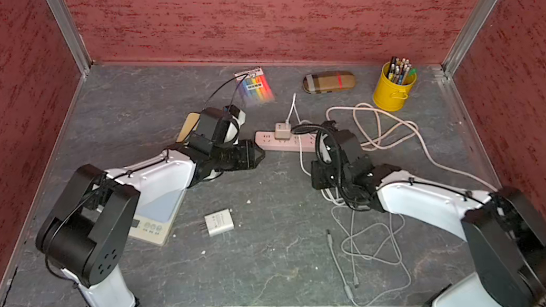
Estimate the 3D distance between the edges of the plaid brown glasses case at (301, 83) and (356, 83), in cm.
16.6
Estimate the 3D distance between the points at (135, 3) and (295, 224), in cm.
74.2
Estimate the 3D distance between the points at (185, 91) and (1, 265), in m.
0.619
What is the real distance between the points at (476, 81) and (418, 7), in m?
0.289
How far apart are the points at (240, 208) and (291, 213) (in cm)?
12.4
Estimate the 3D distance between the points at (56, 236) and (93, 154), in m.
0.585
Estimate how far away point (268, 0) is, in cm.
106.5
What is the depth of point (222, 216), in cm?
88.9
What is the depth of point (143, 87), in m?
1.178
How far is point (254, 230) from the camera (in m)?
0.895
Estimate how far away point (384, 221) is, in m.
0.907
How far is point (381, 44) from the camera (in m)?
1.198
